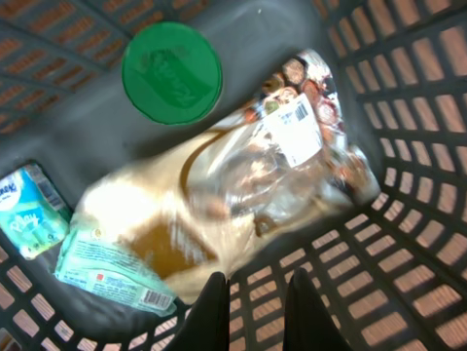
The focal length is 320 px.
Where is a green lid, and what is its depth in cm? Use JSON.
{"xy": [171, 62], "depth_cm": 20.5}
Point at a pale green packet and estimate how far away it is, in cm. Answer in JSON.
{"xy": [97, 266], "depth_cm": 29.8}
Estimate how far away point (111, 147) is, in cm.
29.9
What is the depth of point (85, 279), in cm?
29.7
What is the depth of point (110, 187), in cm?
26.8
